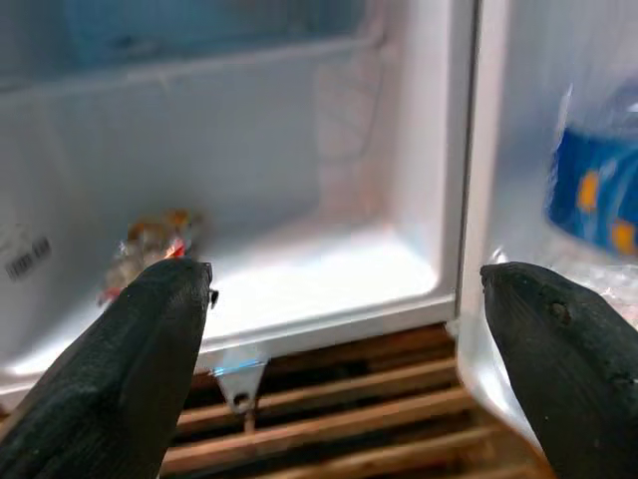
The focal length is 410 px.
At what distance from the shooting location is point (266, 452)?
27.3 cm

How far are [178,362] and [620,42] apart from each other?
164 mm

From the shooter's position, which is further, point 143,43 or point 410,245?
point 143,43

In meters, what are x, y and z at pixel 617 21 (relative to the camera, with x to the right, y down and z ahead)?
(0.098, -0.071, 0.133)

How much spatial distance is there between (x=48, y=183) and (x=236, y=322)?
243mm

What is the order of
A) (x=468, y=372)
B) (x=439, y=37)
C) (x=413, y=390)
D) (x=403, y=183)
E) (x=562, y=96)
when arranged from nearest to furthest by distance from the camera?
(x=562, y=96)
(x=468, y=372)
(x=439, y=37)
(x=413, y=390)
(x=403, y=183)

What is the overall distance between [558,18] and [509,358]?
110 mm

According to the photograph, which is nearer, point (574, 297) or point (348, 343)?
point (574, 297)

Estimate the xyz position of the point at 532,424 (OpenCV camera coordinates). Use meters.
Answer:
(0.043, 0.038, 0.080)

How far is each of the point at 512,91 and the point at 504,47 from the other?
15mm

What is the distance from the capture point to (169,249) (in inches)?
14.17

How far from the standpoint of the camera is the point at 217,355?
0.305 meters

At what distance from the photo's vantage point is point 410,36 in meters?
0.287

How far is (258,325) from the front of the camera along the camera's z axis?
0.312 metres

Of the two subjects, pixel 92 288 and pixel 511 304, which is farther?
pixel 92 288

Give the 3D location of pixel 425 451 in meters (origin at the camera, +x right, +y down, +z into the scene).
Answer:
(0.110, 0.225, 0.417)

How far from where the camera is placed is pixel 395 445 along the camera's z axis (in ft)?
1.379

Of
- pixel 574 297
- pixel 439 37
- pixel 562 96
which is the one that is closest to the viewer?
pixel 574 297

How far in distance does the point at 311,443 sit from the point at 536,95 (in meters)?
0.247

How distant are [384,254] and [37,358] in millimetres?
295

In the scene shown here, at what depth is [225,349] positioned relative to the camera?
0.305m

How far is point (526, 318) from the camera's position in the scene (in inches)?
3.17

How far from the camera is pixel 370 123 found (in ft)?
1.342
